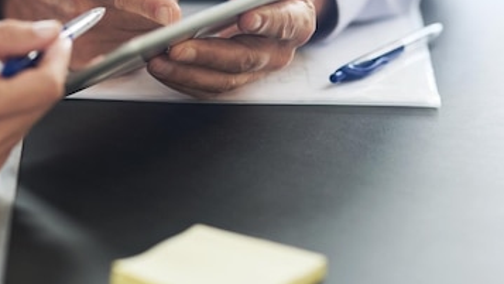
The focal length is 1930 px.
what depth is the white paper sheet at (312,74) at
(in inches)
The white paper sheet at (312,74) sits about 60.4 in away.

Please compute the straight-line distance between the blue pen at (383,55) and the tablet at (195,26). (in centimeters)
Best guess: 32.0 cm.

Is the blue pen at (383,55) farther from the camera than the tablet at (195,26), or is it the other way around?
The blue pen is more distant.

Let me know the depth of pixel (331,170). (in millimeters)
Looks like 1352 mm.

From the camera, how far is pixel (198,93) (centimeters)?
The camera is 148.2 cm from pixel (198,93).

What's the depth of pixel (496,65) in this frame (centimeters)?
Roughly 157.2 cm.

